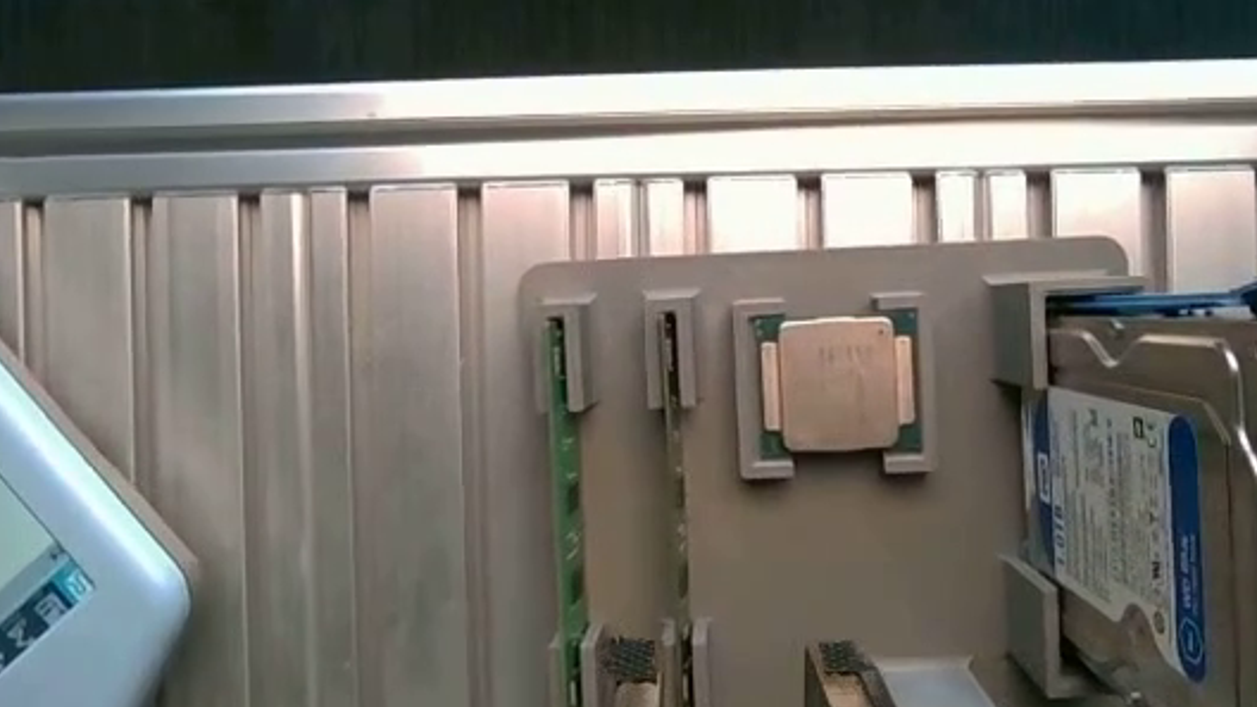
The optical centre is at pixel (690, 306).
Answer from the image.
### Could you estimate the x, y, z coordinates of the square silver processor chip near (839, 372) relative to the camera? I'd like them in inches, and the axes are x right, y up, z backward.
(1.9, -0.8, -12.0)

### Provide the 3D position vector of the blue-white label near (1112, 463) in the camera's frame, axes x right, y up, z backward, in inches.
(4.3, -1.6, -9.6)

